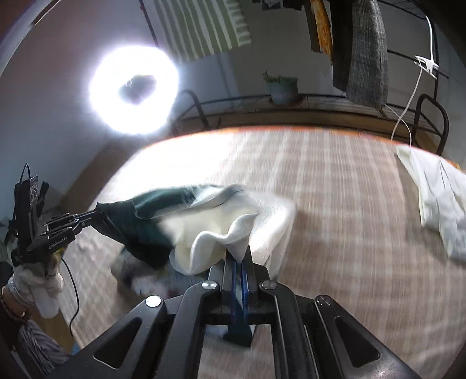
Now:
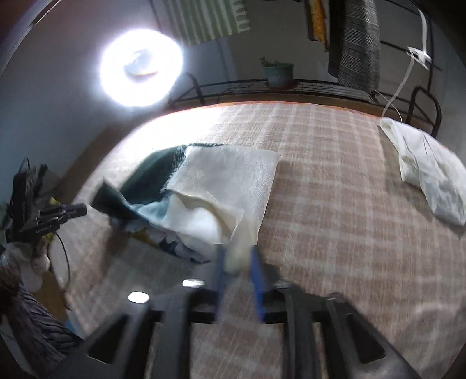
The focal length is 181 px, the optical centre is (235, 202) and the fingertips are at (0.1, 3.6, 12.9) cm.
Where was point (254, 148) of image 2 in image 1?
[267, 193]
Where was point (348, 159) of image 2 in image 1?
[369, 205]
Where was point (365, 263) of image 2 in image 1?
[380, 324]
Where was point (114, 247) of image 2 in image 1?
[121, 302]
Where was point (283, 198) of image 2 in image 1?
[300, 260]
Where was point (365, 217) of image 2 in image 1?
[384, 277]
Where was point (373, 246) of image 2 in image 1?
[389, 307]
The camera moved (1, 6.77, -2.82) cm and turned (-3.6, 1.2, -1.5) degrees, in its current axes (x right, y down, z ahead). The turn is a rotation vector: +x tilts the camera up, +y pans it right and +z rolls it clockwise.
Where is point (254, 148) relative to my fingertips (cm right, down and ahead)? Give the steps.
Same point in image 1: (267, 193)
Lens distortion: too large to triangulate
Estimated depth ~ 31.0 cm
Right of the camera ~ 3.3 cm
Down from the camera ~ -9.7 cm
From the fingertips = (right, down, depth) - fingertips = (3.3, -9.7, 31.0) - (0.1, 3.6, 12.9) = (3.2, -13.3, 18.1) cm
Would the fingertips close on that exact spot? no
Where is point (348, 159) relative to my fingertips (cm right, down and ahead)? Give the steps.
Same point in image 1: (369, 205)
Lens distortion: too large to triangulate
Estimated depth ~ 25.4 cm
Right of the camera ~ 18.9 cm
Down from the camera ~ -7.3 cm
From the fingertips = (right, down, depth) - fingertips = (18.9, -7.3, 25.4) - (0.1, 3.6, 12.9) = (18.8, -10.9, 12.5) cm
Would the fingertips close on that exact spot? no
